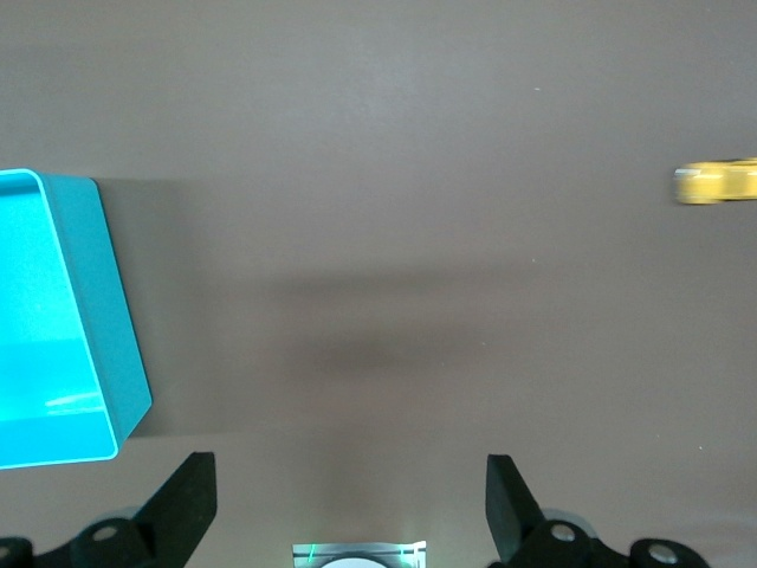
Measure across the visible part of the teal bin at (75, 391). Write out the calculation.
Actual span ≈ 32.6 cm
Edges: (75, 178), (75, 460)
Span in the image = 460 - 178 = 282 px
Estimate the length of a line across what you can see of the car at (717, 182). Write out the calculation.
Actual span ≈ 4.7 cm
Edges: (715, 162), (719, 202)
Span in the image = √((719 - 715)² + (202 - 162)²) = 40 px
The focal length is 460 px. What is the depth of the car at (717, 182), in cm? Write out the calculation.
Distance from the camera = focal length × actual span / span in the image = 460 × 4.7 / 40 = 54.0 cm
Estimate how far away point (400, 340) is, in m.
0.59
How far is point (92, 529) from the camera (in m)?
0.10
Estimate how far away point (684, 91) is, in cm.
50.5
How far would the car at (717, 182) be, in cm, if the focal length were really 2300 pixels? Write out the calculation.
Distance from the camera = focal length × actual span / span in the image = 2300 × 4.7 / 40 = 270.2 cm
